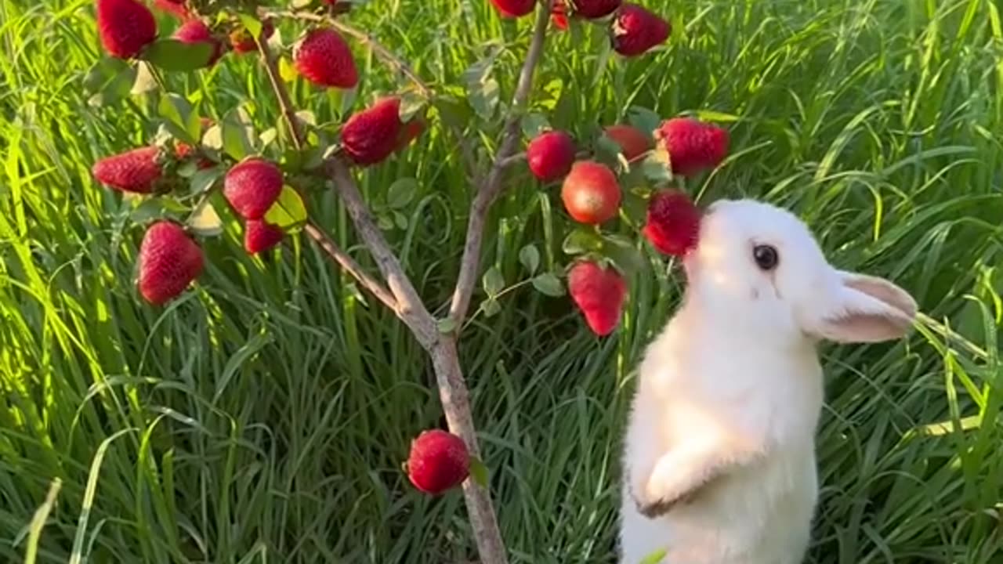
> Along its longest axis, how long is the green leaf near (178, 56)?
About 3.1 centimetres.
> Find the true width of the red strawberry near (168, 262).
About 2.8 centimetres.
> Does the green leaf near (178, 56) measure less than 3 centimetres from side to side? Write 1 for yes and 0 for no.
1
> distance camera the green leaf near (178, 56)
About 103.7 centimetres.
